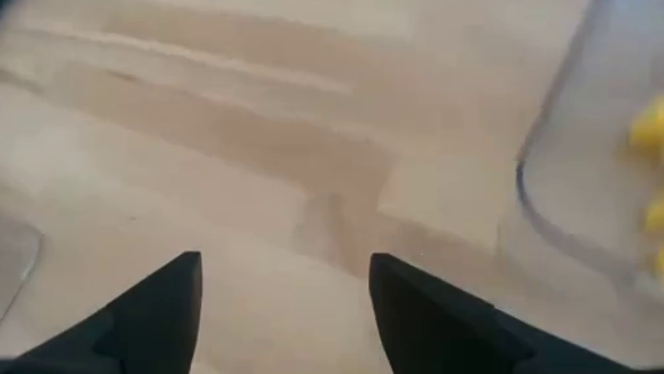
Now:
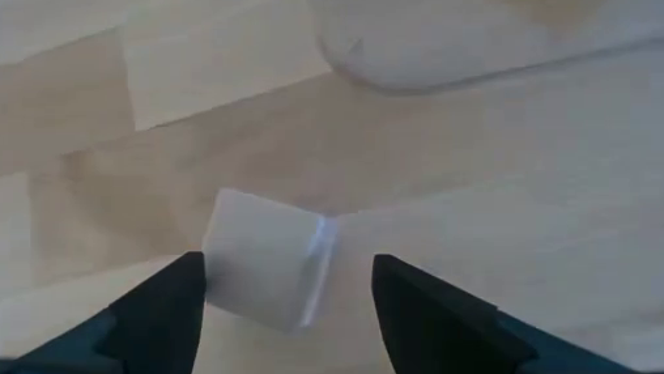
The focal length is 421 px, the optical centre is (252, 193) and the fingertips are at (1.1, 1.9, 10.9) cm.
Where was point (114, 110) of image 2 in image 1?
[370, 191]
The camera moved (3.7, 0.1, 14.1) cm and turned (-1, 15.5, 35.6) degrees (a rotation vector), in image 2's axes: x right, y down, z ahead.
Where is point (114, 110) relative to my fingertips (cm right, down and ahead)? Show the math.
In image 1: (370, 191)
Lens distortion: small
With the camera's turn undone = (370, 191) rotated by (1, -15.5, -35.6) degrees = (236, 152)
Disparity in x = 236 − 114 = 122 px
Pixels from centre = 236 − 252 = -16 px
Depth = (focal length × move right − pixels from centre × move ahead) / disparity = (421 × 3.7 − (-16) × 14.1) / 122 = (1557.7 − (-225.6)) / 122 = 1783.3 / 122 = 14.6 cm
Right of the camera = (x − centre x) × depth / focal length = (114 − 252) × 14.6 / 421 = -4.8 cm
Down from the camera = (y − centre y) × depth / focal length = (110 − 193) × 14.6 / 421 = -2.9 cm
Offset = (right, down, depth) − fingertips = (-4.8, -2.9, 14.6) − (1.1, 1.9, 10.9) = (-5.9, -4.8, 3.7) cm
Between the fingers? no
